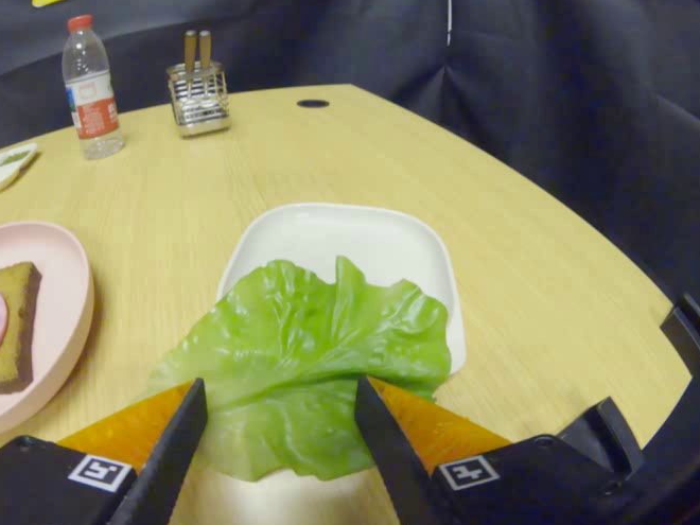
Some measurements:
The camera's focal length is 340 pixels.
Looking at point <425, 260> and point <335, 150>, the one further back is point <335, 150>.
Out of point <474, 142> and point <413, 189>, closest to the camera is point <413, 189>.
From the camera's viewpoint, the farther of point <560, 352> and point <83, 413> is point <560, 352>.
